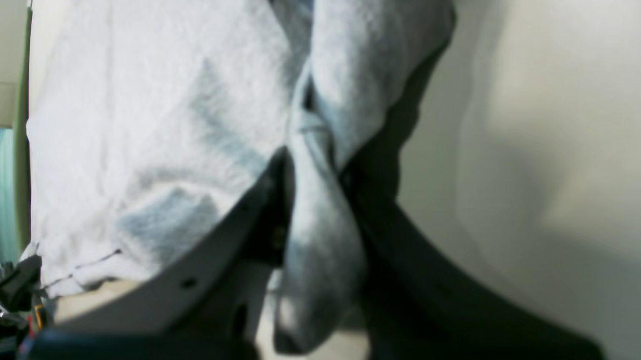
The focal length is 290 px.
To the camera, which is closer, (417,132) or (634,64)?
(634,64)

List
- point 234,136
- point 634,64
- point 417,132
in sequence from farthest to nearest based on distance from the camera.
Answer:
point 234,136 > point 417,132 > point 634,64

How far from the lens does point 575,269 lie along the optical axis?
0.081 metres

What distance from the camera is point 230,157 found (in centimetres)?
14.4

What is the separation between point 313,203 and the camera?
80 mm

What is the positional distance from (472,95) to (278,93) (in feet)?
0.252

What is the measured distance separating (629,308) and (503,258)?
0.029 meters

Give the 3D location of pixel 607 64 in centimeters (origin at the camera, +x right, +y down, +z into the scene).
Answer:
(7.1, -2.9, 7.3)

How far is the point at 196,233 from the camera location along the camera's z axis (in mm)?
157

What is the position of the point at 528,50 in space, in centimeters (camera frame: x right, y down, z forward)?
(5.8, -3.6, 8.3)

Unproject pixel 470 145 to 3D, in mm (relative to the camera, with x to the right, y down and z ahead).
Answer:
(47, -11, 92)

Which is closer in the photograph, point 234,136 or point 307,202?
point 307,202

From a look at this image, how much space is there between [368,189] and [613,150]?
0.062m

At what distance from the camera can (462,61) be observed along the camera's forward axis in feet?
0.302

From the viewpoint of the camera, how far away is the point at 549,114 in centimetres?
8.1

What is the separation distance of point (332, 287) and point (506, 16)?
0.091 m

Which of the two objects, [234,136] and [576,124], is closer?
[576,124]

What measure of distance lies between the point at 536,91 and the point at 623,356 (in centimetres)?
7.3

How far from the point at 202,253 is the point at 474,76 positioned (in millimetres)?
92

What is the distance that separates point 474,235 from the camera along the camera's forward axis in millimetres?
95

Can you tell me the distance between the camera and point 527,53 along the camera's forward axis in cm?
8.3

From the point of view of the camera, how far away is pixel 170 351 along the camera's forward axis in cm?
3.6

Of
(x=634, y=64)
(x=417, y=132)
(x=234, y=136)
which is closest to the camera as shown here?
(x=634, y=64)
